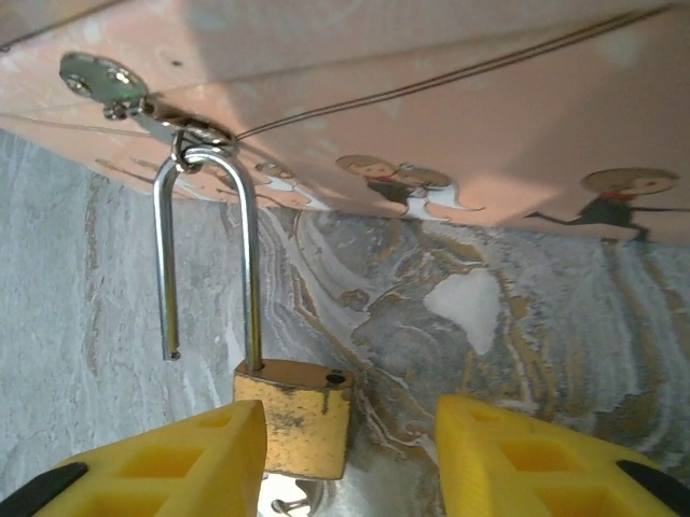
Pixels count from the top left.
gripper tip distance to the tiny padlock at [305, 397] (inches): 0.5
